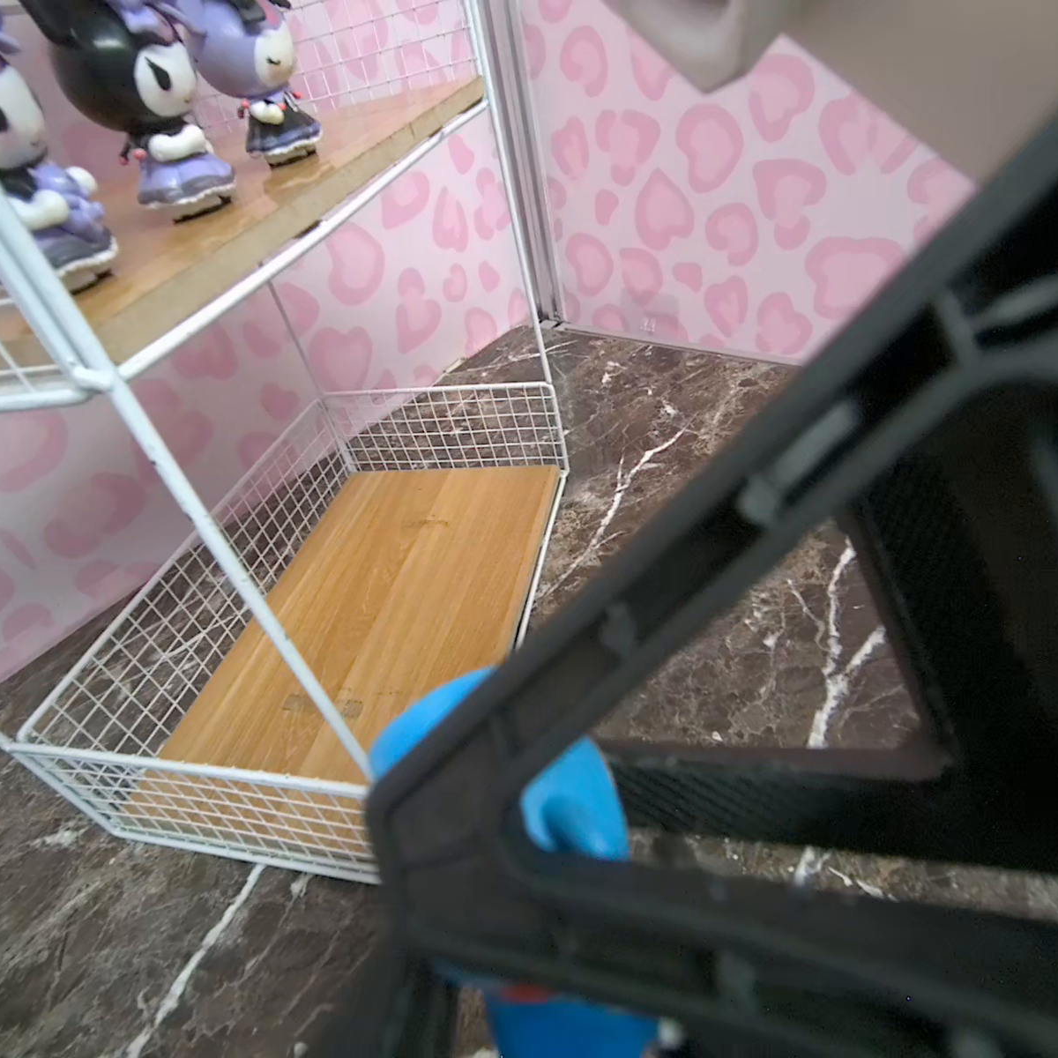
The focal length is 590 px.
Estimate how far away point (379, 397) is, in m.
0.651
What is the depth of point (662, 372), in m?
0.587
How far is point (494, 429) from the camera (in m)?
0.562
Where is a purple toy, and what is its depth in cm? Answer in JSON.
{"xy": [243, 49], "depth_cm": 20.0}
